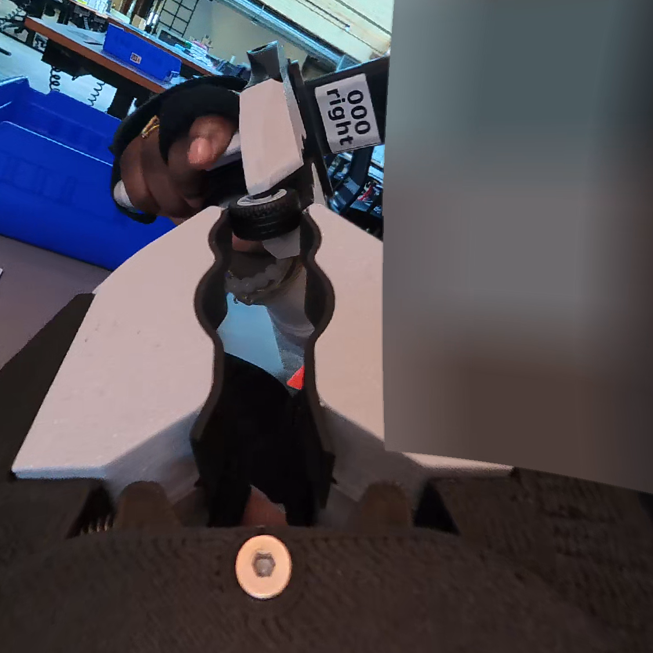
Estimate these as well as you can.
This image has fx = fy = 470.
how far is point <305, 523> from point <220, 248> in real life
Options: 24.9 cm | 37.7 cm
24.9 cm
What is the depth value of point <120, 409>?
Options: 7.0 cm | 14.8 cm
7.0 cm
the depth at point <305, 523>?
Options: 16.5 cm | 8.7 cm | 31.5 cm
31.5 cm
If you measured straight from point <331, 485> to point <258, 318> with a ruler, what would you get?
Options: 22.4 cm | 12.2 cm | 41.0 cm | 75.1 cm
22.4 cm
Estimate the depth separation of point <258, 318> relative to point <220, 248>.
Options: 198.3 cm | 69.8 cm | 117.6 cm | 41.4 cm
41.4 cm
Find the depth of point <331, 485>.
Options: 69.0 cm | 276.2 cm | 34.5 cm | 138.1 cm
34.5 cm
please estimate depth for point <45, 236>
Options: 17.9 cm | 82.0 cm | 38.3 cm | 175.6 cm
38.3 cm
Point <10, 101> — depth?
Options: 43.2 cm | 67.8 cm
43.2 cm
